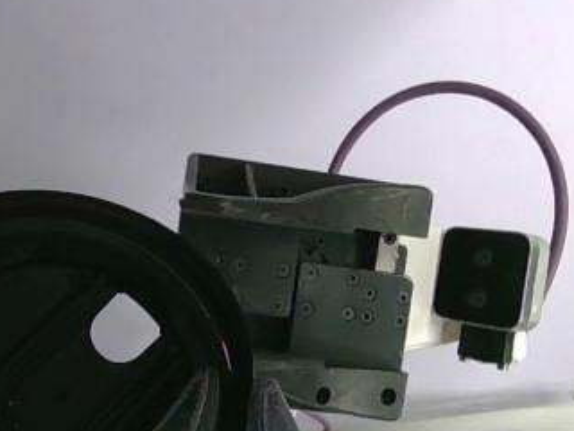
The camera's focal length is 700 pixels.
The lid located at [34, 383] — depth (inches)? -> Roughly 6.1 inches from the viewpoint.
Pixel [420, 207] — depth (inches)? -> Roughly 11.4 inches from the viewpoint.
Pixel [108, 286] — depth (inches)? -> Roughly 6.1 inches from the viewpoint.
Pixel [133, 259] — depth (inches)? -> Roughly 5.8 inches from the viewpoint.
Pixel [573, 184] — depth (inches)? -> Roughly 33.0 inches from the viewpoint.
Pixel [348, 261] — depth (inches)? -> Roughly 11.6 inches from the viewpoint.
